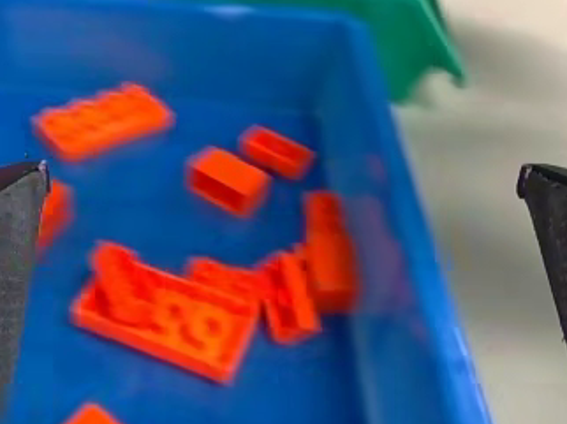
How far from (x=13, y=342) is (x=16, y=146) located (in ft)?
0.82

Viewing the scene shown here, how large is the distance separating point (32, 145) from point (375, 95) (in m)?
0.16

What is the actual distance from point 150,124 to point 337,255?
0.12 meters

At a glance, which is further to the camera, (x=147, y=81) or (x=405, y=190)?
(x=147, y=81)

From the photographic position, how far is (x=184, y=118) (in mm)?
349

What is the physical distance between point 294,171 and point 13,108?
0.14 metres

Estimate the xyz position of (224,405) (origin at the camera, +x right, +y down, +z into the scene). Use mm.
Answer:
(-20, 64, 238)

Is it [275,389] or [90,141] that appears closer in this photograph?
[275,389]

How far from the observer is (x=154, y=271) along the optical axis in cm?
25.6

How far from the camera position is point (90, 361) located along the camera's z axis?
240mm

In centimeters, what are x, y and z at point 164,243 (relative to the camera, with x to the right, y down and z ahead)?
(-4.9, 1.3, 28.5)

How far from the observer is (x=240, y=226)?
0.30 m

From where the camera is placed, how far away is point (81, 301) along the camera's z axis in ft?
0.81

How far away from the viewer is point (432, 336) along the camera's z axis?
20.9 centimetres

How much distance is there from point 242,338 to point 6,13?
20.9cm

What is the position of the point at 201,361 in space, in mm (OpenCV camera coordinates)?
(-28, 50, 239)

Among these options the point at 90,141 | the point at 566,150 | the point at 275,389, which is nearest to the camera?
the point at 275,389

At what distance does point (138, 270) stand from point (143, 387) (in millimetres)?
41

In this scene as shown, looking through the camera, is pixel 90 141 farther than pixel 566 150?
No

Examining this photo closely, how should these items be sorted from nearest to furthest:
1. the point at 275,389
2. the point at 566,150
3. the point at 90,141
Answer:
the point at 275,389
the point at 90,141
the point at 566,150

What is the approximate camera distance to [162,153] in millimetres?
327

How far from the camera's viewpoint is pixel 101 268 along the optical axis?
254 mm

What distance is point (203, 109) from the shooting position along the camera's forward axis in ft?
1.18
